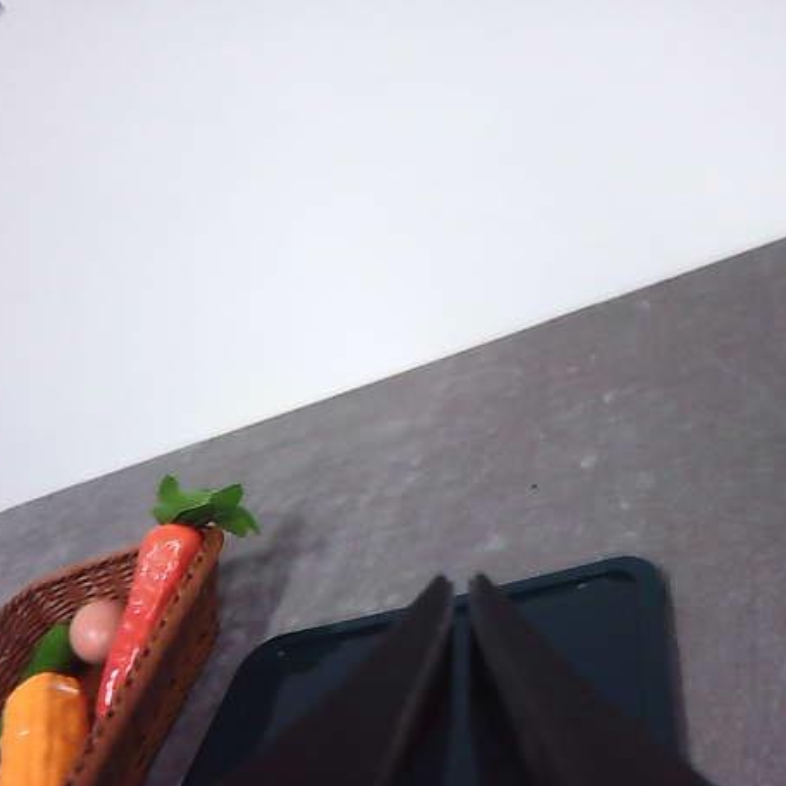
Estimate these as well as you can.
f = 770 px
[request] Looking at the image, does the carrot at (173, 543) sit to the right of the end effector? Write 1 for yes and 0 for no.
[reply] 0
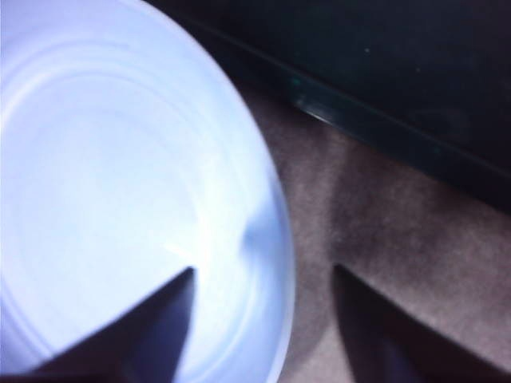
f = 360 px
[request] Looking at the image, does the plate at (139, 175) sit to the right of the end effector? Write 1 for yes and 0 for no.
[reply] 0
